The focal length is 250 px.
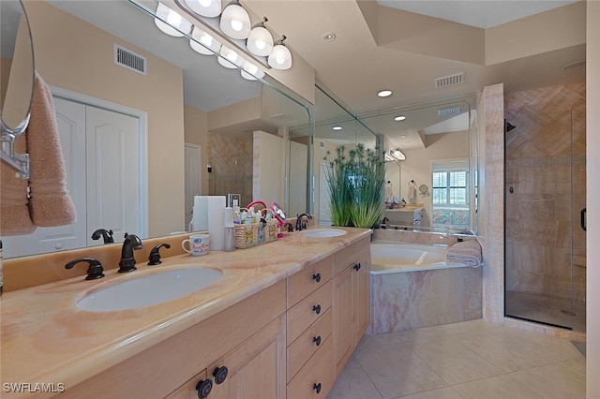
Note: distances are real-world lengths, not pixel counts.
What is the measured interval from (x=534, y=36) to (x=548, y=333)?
245 cm

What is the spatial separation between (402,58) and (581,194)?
7.47ft

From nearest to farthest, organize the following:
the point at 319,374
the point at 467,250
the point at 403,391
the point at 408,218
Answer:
the point at 319,374 → the point at 403,391 → the point at 467,250 → the point at 408,218

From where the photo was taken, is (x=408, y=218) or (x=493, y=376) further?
(x=408, y=218)

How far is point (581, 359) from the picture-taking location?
1.81 meters

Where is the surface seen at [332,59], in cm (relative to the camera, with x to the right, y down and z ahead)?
(27, -117, 208)

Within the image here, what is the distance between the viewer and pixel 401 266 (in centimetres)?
236

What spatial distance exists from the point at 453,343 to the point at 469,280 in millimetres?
659

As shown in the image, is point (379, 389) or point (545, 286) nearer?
point (379, 389)

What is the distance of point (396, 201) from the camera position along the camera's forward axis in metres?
3.57

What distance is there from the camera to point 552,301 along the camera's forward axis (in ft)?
8.55

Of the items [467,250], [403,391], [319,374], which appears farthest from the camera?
[467,250]

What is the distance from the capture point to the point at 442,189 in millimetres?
3324

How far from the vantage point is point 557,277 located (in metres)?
2.66

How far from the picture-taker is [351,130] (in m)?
3.40

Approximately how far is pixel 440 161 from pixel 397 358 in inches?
101

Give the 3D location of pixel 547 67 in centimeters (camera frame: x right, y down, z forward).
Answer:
(212, -113, 213)

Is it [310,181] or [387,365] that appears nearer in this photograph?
[387,365]

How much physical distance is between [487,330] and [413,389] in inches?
47.5

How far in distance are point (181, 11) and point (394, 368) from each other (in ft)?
8.17

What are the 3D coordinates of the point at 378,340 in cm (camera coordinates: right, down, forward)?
(66, 119, 210)

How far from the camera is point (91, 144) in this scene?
921 millimetres

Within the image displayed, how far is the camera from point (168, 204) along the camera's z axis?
1.20 m
